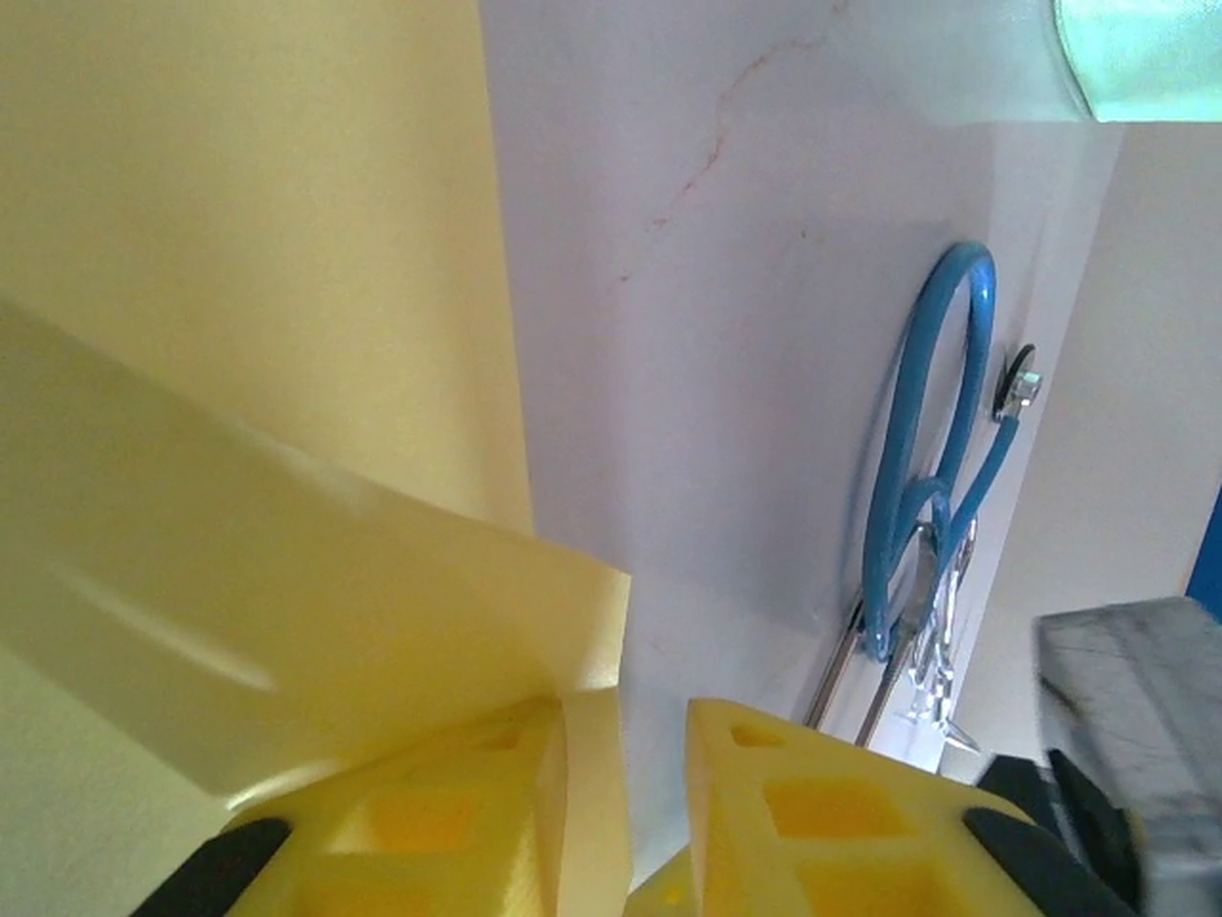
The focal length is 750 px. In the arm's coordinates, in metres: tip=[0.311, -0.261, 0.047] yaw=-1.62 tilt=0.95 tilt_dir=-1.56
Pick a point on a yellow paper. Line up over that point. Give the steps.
Yellow paper: at (249, 186)
Spot straight below the gripper: (502, 674)
Offset right in the picture ≈ -0.018 m
Offset up in the picture ≈ 0.066 m
Picture right, in the arm's axes = (cos(yaw), sin(yaw)) = (cos(-1.62), sin(-1.62)) = (-0.049, -0.999)
Picture up, in the arm's axes = (-sin(yaw), cos(yaw)) = (0.999, -0.049)
Move = offset right × picture right + offset up × picture up = -0.018 × (-0.049, -0.999) + 0.066 × (0.999, -0.049) = (0.067, 0.015) m
New position = tip + move = (0.311, -0.261) + (0.067, 0.015) = (0.378, -0.246) m
Length of the move = √(0.067² + 0.015²) = 0.069 m
Already lined up (within 0.02 m)? 0.069 ≥ 0.02, so no
